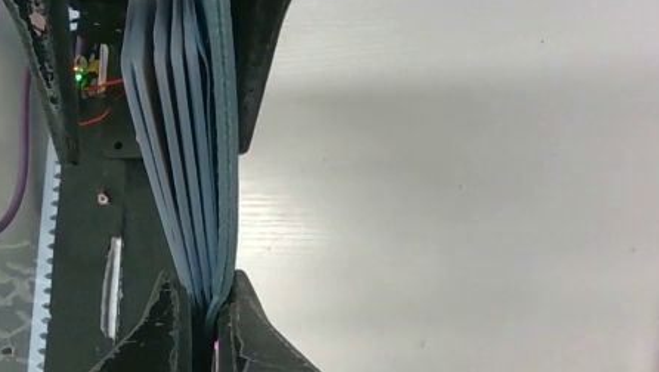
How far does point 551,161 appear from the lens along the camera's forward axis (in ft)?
1.441

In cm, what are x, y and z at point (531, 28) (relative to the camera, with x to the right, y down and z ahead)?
(13.1, -10.5, 46.1)

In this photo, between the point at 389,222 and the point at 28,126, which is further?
the point at 28,126

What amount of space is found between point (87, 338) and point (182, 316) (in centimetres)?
36.3

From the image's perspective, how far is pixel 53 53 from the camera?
121 mm

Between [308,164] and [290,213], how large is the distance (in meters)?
0.036

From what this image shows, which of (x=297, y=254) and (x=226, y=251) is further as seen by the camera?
(x=297, y=254)

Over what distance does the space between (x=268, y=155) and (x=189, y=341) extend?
0.361 m

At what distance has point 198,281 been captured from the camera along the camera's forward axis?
12.0cm

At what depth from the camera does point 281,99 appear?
0.463 m

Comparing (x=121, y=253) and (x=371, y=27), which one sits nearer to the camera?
(x=121, y=253)

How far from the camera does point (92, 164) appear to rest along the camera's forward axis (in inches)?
17.96

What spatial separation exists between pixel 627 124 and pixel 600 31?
6.5 cm

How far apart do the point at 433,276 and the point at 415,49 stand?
0.158 m

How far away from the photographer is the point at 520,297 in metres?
0.421

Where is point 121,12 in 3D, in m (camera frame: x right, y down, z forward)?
(-0.120, -0.101, 0.358)

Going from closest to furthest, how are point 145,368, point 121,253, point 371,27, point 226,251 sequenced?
point 145,368
point 226,251
point 121,253
point 371,27

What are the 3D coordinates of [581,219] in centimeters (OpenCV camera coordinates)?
(15.3, 2.1, 43.0)

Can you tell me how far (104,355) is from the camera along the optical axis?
1.396 feet

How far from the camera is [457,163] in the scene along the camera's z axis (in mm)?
443

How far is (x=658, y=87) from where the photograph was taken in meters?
0.445

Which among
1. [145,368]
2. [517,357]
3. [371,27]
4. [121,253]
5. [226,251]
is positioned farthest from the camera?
[371,27]

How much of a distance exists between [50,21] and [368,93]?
352 millimetres
